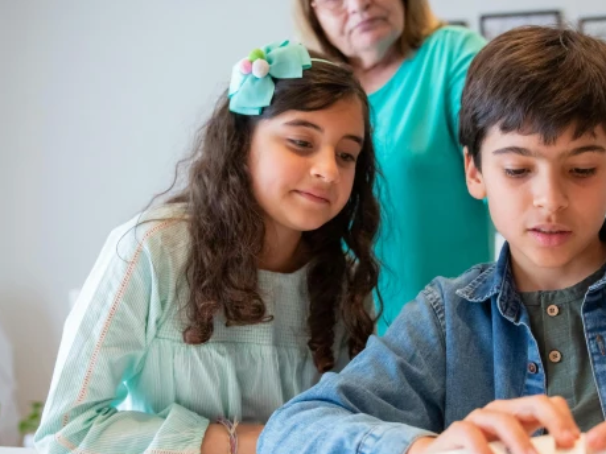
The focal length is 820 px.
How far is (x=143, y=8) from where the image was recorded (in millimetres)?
3872

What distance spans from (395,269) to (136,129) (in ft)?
7.85

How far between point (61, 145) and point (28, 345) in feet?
3.11

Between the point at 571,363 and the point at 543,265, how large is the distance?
0.13 m

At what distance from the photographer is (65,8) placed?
397 centimetres

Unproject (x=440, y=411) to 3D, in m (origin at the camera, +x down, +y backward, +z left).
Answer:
(0.23, -0.99, -0.17)

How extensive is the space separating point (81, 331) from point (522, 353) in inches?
24.3

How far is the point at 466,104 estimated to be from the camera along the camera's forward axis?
1103 millimetres

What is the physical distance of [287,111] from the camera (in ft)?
4.37

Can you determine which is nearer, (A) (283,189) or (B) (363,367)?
(B) (363,367)

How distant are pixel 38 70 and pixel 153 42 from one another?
58 cm

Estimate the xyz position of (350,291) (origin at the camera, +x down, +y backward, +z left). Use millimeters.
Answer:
(108, -1371, -81)

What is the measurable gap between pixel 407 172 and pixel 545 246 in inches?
28.8

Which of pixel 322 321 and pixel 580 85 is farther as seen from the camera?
pixel 322 321

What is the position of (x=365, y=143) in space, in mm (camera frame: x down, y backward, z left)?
(-151, -1466, -112)

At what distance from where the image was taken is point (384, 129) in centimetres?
176

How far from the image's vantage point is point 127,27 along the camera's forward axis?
3.89 metres

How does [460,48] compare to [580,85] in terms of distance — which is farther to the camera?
[460,48]

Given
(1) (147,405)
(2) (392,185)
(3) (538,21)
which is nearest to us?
(1) (147,405)

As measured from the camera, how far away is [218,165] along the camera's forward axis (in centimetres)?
137

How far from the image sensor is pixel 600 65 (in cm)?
103

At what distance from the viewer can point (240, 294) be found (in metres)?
1.25

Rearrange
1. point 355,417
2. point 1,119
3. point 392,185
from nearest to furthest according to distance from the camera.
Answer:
point 355,417, point 392,185, point 1,119
